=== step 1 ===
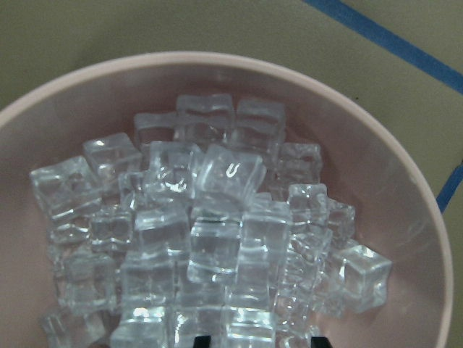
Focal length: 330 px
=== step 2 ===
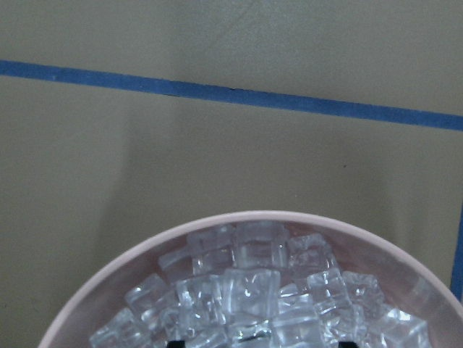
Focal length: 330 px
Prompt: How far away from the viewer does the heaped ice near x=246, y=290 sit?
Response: 167 mm

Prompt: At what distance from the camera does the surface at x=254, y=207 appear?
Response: 229 mm

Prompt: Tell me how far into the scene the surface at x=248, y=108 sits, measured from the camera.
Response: 225 mm

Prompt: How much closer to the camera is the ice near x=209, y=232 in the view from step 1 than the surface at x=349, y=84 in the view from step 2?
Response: 75 mm

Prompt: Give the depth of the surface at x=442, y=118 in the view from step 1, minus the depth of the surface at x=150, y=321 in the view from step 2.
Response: 32 mm

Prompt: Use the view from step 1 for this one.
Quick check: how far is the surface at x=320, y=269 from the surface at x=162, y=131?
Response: 104 mm

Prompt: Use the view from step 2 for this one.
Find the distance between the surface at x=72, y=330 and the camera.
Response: 146 mm

